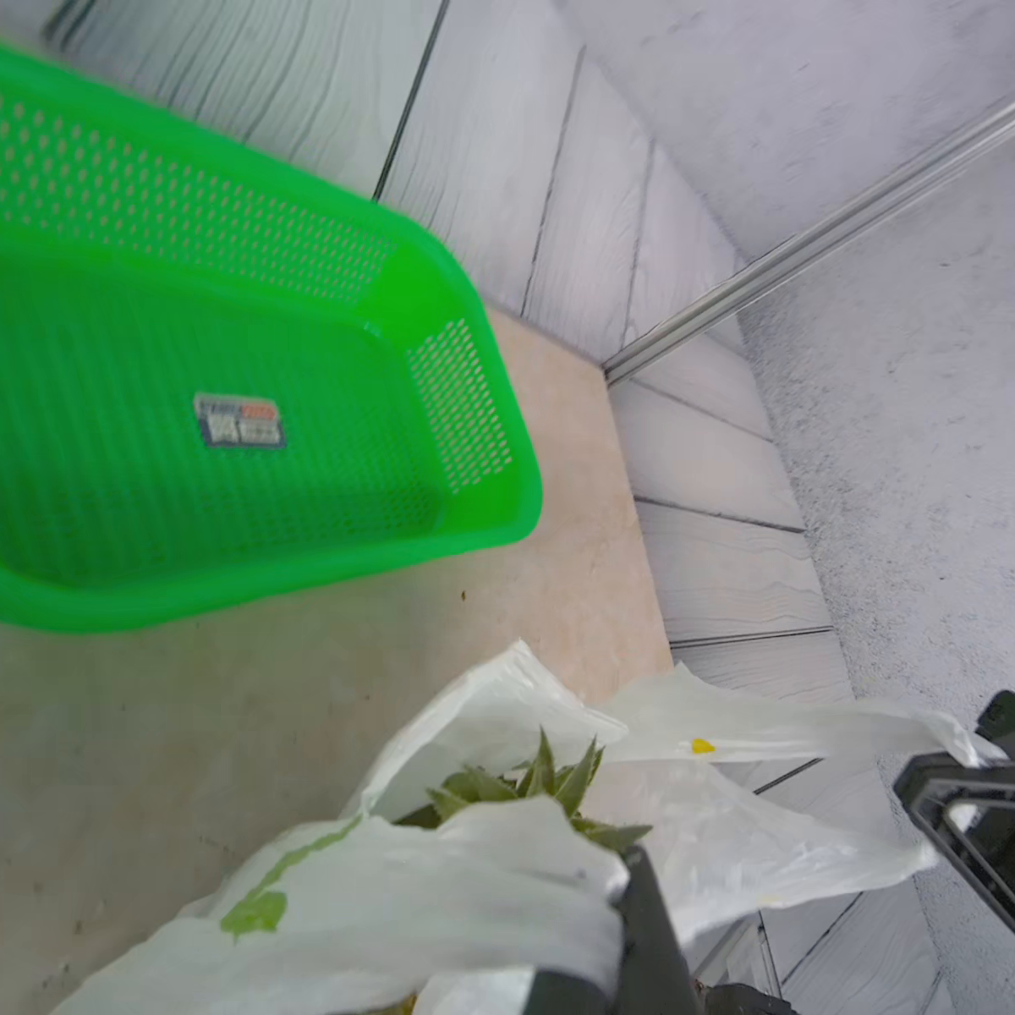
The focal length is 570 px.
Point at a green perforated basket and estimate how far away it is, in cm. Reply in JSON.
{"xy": [169, 382], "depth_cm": 35.9}
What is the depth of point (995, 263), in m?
0.66
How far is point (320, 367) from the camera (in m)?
0.45
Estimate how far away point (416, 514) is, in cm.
48.6
